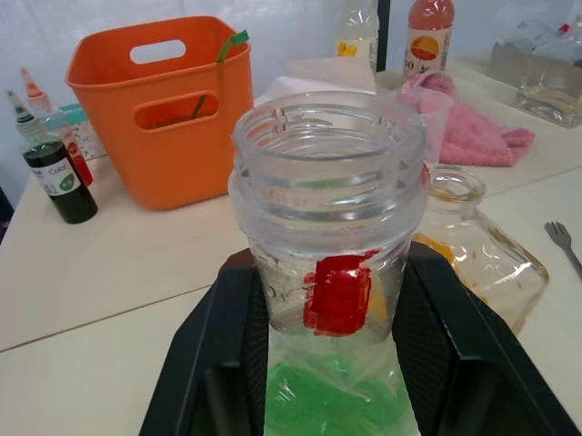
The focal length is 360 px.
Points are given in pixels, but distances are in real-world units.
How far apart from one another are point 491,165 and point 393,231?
410mm

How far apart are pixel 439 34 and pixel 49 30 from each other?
0.59m

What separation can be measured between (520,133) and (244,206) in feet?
1.51

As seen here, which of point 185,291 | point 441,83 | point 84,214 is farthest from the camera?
point 441,83

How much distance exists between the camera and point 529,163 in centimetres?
40.9

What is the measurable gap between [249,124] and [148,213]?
0.37 metres

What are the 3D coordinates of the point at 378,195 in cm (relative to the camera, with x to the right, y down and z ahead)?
(1.5, -0.4, 6.0)

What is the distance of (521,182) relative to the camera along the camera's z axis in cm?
38.5

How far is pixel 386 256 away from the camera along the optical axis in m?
0.07

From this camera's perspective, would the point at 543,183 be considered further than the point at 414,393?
Yes

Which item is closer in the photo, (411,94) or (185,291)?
(185,291)

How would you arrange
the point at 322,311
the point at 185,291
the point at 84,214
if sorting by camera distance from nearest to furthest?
the point at 322,311 → the point at 185,291 → the point at 84,214

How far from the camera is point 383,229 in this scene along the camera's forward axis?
63mm

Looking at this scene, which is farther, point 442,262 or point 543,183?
point 543,183

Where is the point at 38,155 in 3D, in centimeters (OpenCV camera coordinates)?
(-24.8, -6.2, 34.8)

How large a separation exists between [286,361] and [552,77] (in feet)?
1.79

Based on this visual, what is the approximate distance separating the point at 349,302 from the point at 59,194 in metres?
0.40

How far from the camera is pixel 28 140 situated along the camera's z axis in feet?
1.13

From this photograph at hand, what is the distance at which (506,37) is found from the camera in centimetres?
57.0

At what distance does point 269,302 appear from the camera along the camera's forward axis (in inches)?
3.05

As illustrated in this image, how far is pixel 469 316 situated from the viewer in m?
0.06

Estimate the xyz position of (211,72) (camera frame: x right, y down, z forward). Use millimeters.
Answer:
(-72, -131, 320)

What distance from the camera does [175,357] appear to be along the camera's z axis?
60mm
